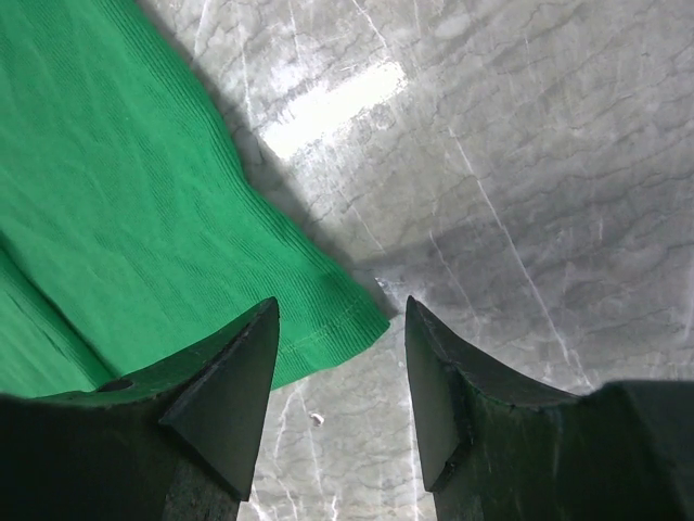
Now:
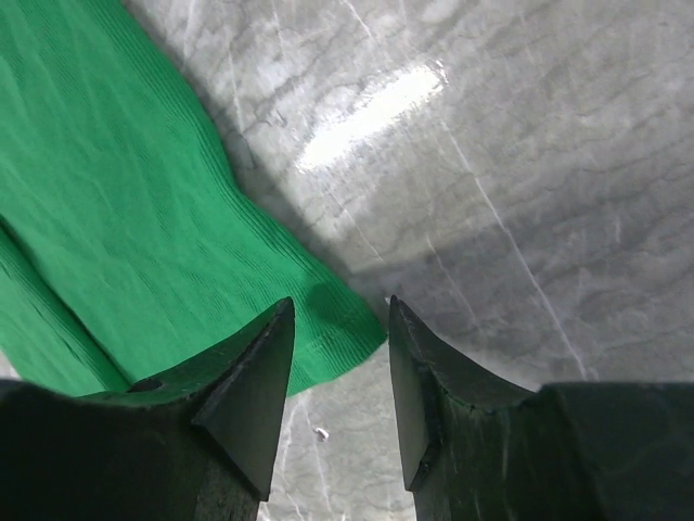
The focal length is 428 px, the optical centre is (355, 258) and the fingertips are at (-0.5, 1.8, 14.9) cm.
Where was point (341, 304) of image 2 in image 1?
[347, 294]
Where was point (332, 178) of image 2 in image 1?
[341, 176]
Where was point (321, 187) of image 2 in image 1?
[330, 184]
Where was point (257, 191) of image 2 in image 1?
[264, 186]
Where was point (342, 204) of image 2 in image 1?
[349, 201]
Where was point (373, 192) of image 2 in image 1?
[381, 191]
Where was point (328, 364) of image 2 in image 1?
[331, 351]
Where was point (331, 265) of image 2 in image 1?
[336, 257]
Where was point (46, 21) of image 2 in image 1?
[42, 7]
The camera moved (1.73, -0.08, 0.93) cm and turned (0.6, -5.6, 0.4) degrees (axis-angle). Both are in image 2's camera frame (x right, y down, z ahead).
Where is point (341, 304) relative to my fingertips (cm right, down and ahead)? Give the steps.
Match in image 1: (347, 294)
Lens distortion: small
With the camera's turn undone = (347, 294) rotated by (-0.6, 5.6, -0.4) degrees = (389, 299)
Disparity in x = 389 - 341 = 48 px
Pixels from centre = 389 - 355 = 34 px
Depth = (focal length * move right - pixels from centre * move ahead) / disparity = (428 * 1.73 - 34 * 0.93) / 48 = (740.44 - 31.62) / 48 = 708.82 / 48 = 14.8 cm
Right of the camera = (x - centre x) * depth / focal length = (341 - 355) * 14.8 / 428 = -0.5 cm
Down from the camera = (y - centre y) * depth / focal length = (304 - 258) * 14.8 / 428 = 1.6 cm
Offset = (right, down, depth) - fingertips = (-0.5, 1.6, 14.8) - (-0.5, 1.8, 14.9) = (0.0, -0.2, -0.1) cm
Would closing now pinch that exact spot? yes
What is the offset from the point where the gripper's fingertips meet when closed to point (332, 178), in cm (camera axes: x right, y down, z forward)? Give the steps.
Match in image 1: (341, 176)
Lens distortion: small
With the camera's turn undone = (341, 176) rotated by (-0.6, 5.6, -0.4) degrees = (382, 180)
Disparity in x = 382 - 332 = 50 px
Pixels from centre = 382 - 355 = 27 px
Depth = (focal length * move right - pixels from centre * move ahead) / disparity = (428 * 1.73 - 27 * 0.93) / 50 = (740.44 - 25.11) / 50 = 715.33 / 50 = 14.3 cm
Right of the camera = (x - centre x) * depth / focal length = (332 - 355) * 14.3 / 428 = -0.8 cm
Down from the camera = (y - centre y) * depth / focal length = (178 - 258) * 14.3 / 428 = -2.7 cm
Offset = (right, down, depth) - fingertips = (-0.8, -2.7, 14.3) - (-0.5, 1.8, 14.9) = (-0.3, -4.5, -0.6) cm
Would closing now pinch that exact spot? no
